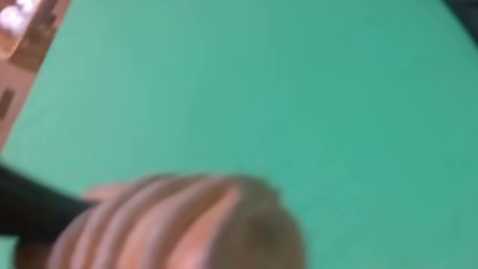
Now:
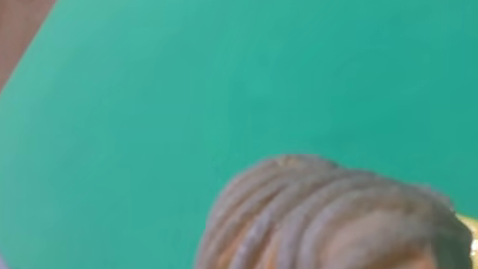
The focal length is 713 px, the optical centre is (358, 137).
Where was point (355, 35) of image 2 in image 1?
[284, 129]
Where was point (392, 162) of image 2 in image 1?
[333, 242]
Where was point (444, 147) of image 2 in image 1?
[376, 220]
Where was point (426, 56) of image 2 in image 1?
[349, 138]
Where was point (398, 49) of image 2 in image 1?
[323, 136]
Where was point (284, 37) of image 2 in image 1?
[222, 140]
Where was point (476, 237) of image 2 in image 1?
out of view
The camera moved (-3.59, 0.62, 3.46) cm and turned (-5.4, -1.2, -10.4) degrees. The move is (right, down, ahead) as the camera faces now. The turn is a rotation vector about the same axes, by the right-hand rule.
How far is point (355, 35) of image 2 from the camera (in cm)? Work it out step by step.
In image 1: (284, 129)
Lens distortion: small
Without the rotation = (284, 129) rotated by (5.4, 1.2, 10.4) degrees = (307, 50)
Disparity in x = 307 - 355 = -48 px
Pixels from centre = 307 - 358 = -51 px
Depth = (focal length * move right - pixels from centre * move ahead) / disparity = (713 * (-3.59) - (-51) * 3.46) / (-48) = (-2559.67 - (-176.46)) / (-48) = -2383.21 / (-48) = 49.7 cm
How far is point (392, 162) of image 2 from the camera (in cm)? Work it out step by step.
In image 1: (333, 242)
Lens distortion: small
Without the rotation = (333, 242) rotated by (5.4, 1.2, 10.4) degrees = (336, 170)
Disparity in x = 336 - 392 = -56 px
Pixels from centre = 336 - 358 = -22 px
Depth = (focal length * move right - pixels from centre * move ahead) / disparity = (713 * (-3.59) - (-22) * 3.46) / (-56) = (-2559.67 - (-76.12)) / (-56) = -2483.55 / (-56) = 44.3 cm
